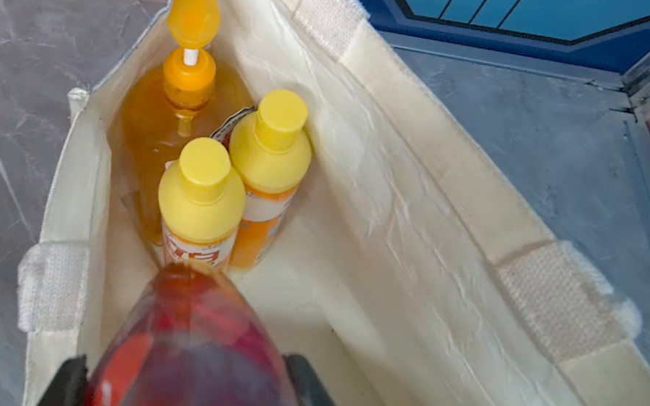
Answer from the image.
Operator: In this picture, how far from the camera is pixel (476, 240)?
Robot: 0.268m
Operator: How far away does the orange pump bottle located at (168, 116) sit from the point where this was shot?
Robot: 0.319m
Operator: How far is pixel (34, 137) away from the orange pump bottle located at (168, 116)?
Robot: 0.261m
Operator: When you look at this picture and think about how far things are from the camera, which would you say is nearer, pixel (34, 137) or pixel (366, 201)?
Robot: pixel (366, 201)
